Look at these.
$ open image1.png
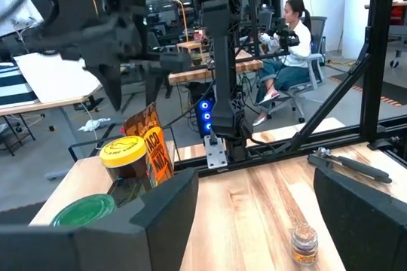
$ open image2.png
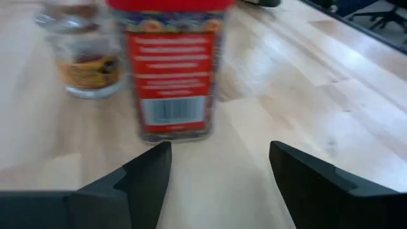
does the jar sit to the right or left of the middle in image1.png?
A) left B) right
B)
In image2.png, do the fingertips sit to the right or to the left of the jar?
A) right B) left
A)
